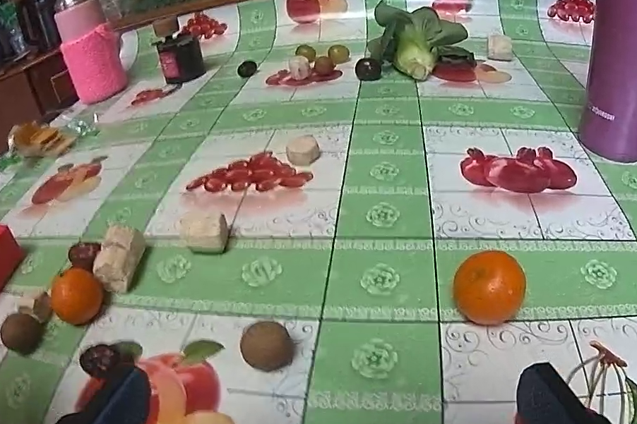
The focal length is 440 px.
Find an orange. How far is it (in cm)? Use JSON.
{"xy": [490, 286], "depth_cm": 18.3}
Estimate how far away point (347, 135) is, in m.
0.34
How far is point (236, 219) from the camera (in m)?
0.28
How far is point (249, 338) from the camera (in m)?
0.19
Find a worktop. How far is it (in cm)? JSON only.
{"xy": [388, 218], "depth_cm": 26.4}
